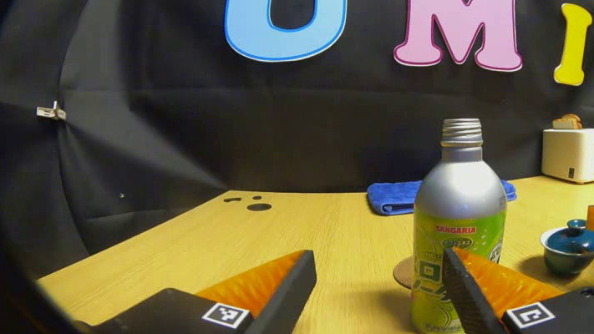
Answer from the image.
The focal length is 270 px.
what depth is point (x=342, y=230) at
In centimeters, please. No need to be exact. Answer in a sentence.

The camera is 43 centimetres from point (x=342, y=230).

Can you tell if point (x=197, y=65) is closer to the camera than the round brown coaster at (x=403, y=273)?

no

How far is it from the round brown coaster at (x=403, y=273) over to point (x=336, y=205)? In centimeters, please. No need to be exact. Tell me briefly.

Close to 29 centimetres.

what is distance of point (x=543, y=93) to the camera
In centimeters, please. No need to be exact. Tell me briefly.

47 centimetres.

